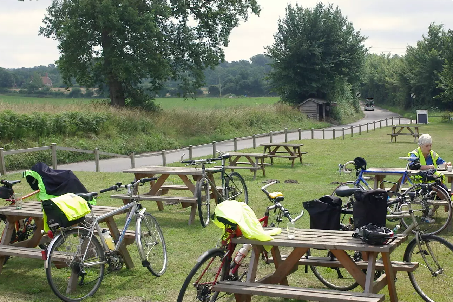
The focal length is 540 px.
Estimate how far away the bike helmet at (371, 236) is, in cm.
457.8
